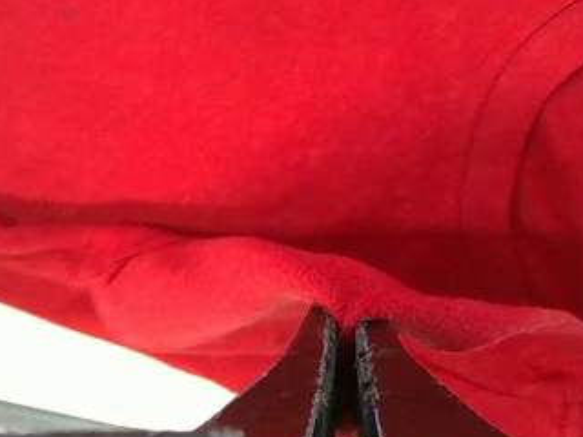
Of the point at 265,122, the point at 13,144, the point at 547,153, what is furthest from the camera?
the point at 13,144

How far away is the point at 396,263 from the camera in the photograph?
278mm

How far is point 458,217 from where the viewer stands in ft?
0.87

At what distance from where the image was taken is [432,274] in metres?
0.27

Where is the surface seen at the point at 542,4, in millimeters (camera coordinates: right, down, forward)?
(85, -72, 234)

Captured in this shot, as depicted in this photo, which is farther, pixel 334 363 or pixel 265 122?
pixel 265 122

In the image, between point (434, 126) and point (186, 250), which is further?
point (186, 250)

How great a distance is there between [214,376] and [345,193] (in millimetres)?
98

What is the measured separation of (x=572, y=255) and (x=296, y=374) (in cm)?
17.3

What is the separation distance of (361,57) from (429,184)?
0.05 metres

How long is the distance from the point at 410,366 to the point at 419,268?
171mm

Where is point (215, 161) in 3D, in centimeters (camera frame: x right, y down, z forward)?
(-3.0, -2.4, 29.9)

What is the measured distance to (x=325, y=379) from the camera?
10.6cm

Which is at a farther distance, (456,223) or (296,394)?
(456,223)

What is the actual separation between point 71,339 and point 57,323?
2.9cm

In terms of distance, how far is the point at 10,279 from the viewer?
0.35 metres

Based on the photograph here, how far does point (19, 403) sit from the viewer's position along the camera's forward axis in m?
0.40

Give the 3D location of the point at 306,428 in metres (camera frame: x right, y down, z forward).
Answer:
(0.002, 0.025, 0.085)

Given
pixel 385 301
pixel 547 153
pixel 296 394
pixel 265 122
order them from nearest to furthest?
pixel 296 394 < pixel 385 301 < pixel 547 153 < pixel 265 122

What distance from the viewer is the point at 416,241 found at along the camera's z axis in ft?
0.90

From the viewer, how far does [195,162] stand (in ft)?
0.99

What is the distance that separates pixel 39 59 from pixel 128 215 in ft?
0.26

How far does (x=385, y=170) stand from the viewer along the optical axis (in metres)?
0.27
